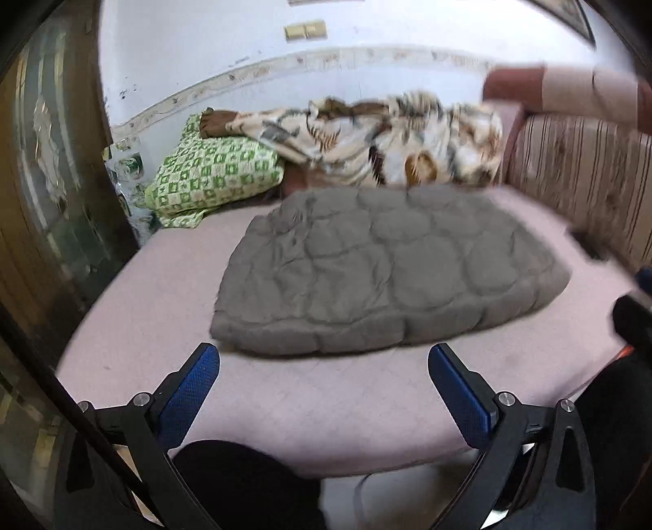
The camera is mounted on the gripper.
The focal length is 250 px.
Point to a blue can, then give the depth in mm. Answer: This image doesn't seem to have a blue can in it.
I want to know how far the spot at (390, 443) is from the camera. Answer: 212 mm.
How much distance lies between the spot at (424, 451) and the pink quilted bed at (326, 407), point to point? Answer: 124 mm.
